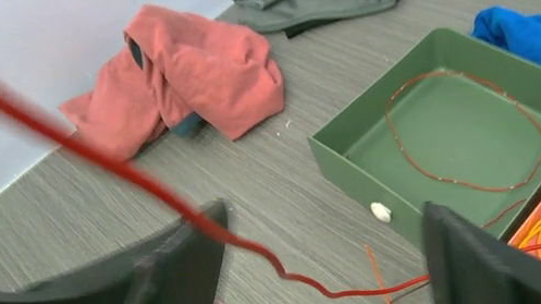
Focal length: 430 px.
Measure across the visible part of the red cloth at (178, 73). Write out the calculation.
Real size: about 22.6 cm
Edge pixels: (92, 90), (270, 57)
Size in pixels = sqrt((270 - 92)^2 + (90 - 57)^2) = 181 px
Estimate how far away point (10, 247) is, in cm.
46.5
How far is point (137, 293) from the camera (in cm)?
8.2
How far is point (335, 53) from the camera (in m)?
0.54
